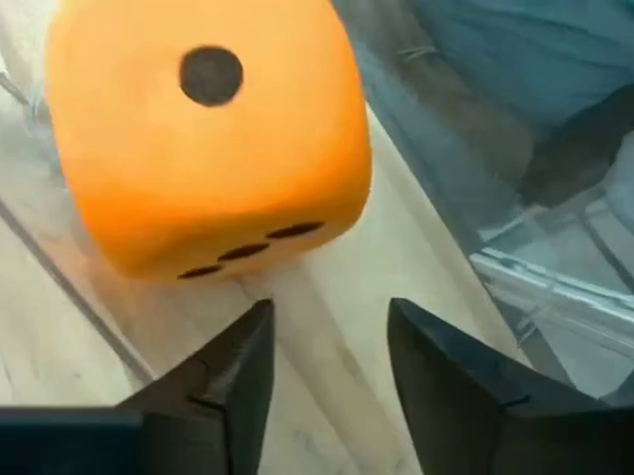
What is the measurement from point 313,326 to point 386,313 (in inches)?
1.61

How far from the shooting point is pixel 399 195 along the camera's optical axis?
25.4 centimetres

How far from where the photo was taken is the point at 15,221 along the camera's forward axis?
0.528 feet

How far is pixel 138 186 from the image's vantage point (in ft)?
0.313

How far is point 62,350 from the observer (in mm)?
150

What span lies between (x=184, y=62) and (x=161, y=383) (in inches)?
2.84

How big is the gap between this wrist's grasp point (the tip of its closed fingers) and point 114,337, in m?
0.098

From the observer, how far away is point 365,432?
184mm

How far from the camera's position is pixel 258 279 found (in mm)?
193

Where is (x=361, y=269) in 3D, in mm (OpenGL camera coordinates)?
(22, -17, -219)

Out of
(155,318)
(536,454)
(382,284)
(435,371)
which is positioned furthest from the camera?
(382,284)

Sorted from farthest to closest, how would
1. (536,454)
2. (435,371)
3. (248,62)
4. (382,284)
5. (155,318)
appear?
(382,284), (155,318), (248,62), (435,371), (536,454)

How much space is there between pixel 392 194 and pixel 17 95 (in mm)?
194

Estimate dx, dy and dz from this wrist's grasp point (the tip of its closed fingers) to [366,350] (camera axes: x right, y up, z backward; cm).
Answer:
(1.8, -3.3, -9.2)

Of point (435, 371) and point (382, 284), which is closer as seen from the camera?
point (435, 371)

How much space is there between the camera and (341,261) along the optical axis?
216 millimetres

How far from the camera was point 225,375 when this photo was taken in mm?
66

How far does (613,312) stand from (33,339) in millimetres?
241

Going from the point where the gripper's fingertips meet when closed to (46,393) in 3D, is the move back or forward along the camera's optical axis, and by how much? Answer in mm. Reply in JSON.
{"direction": "forward", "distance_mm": 33}

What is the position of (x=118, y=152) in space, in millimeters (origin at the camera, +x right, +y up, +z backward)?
(-45, 19, -95)

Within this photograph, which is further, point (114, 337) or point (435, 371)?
point (114, 337)

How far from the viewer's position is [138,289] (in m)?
0.170

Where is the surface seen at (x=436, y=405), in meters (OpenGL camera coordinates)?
(0.022, -0.031, -0.079)

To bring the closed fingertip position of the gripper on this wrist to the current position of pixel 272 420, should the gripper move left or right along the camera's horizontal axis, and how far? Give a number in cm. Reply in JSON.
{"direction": "left", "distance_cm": 2.2}

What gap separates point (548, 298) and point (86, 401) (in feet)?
0.692

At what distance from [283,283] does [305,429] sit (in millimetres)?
63
